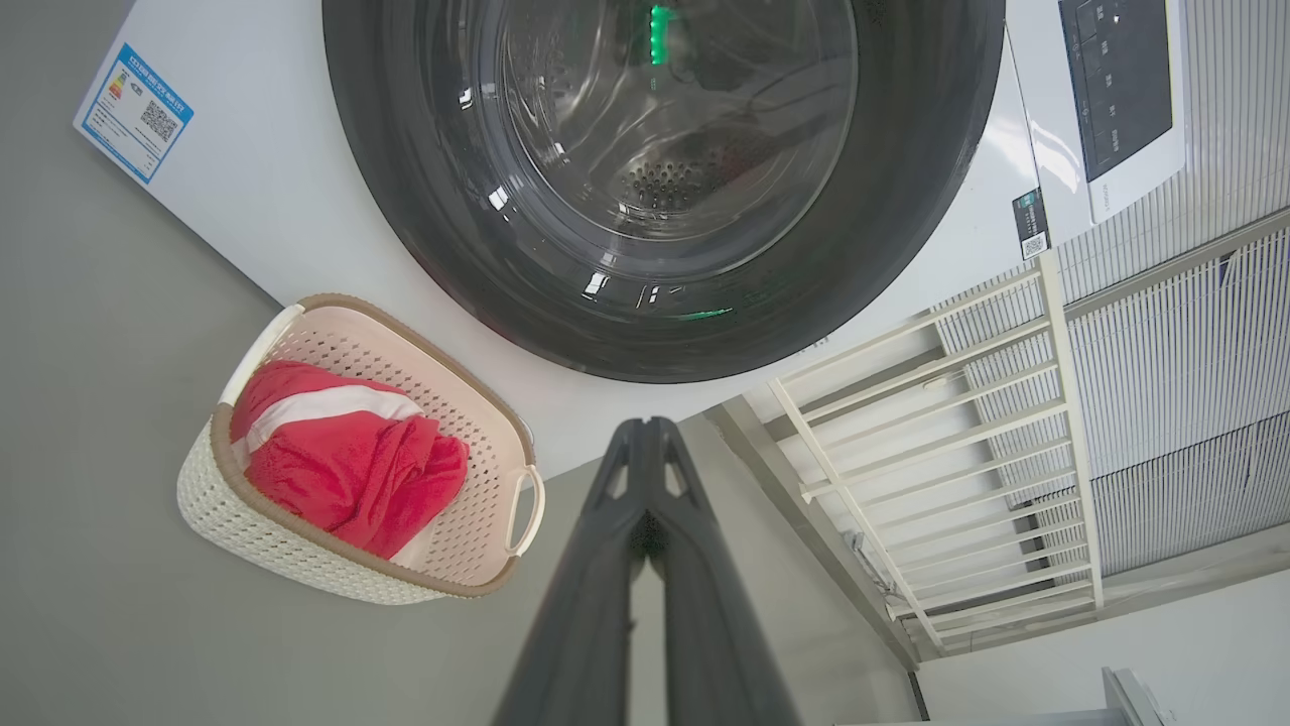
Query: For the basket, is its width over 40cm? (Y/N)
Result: N
